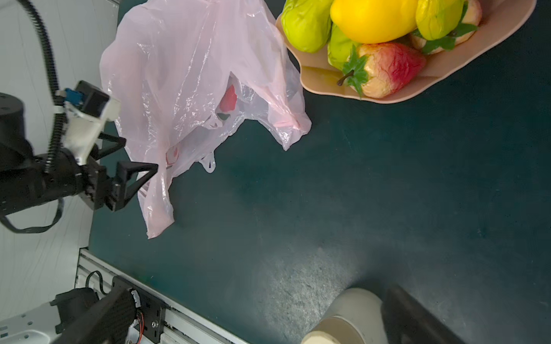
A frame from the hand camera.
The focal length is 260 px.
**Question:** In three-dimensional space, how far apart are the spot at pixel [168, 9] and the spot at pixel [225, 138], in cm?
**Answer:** approx. 20.2 cm

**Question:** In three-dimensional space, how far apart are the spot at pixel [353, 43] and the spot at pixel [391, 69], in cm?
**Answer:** approx. 4.1 cm

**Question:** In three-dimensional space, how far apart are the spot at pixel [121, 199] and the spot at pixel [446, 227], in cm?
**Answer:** approx. 38.0 cm

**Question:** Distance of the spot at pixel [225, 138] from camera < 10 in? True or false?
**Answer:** false

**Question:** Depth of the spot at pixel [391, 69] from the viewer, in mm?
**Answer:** approx. 231 mm

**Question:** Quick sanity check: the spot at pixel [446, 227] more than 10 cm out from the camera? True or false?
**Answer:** true

